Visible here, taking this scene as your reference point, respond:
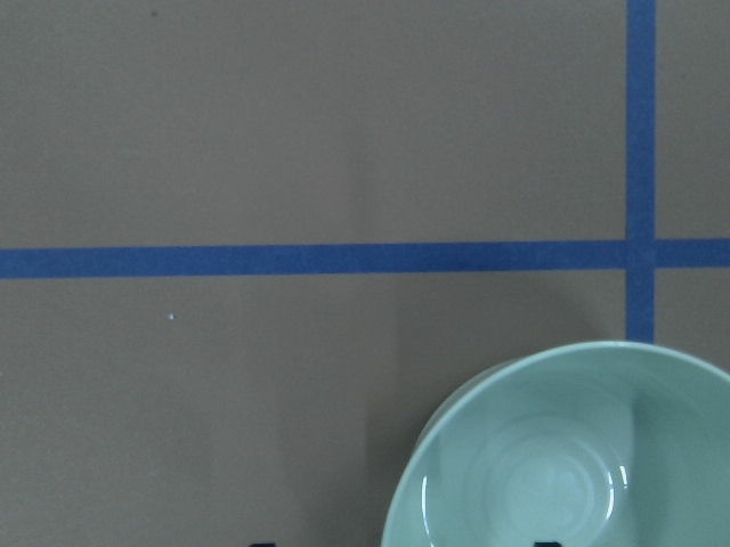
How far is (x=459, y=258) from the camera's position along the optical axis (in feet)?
0.590

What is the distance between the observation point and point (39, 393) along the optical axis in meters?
0.178

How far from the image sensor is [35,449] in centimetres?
17.8

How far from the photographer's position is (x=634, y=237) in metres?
0.181

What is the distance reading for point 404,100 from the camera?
0.582 feet

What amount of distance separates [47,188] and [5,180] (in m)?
0.014

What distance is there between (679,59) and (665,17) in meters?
0.015

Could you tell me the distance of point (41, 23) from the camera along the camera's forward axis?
0.568 ft

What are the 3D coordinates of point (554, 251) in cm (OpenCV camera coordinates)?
(6.4, -0.9, 18.1)

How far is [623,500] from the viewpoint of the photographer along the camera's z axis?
0.181 metres

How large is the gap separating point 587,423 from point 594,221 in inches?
2.71

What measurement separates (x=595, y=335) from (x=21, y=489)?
203mm

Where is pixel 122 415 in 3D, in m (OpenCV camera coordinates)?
(-0.082, 0.047, 0.179)

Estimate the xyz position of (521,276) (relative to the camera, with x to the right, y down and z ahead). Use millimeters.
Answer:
(53, 0, 181)

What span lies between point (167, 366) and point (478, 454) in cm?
10.9

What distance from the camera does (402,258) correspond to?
0.588ft

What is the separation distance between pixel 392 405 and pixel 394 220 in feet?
0.206

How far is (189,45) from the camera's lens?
0.573 ft
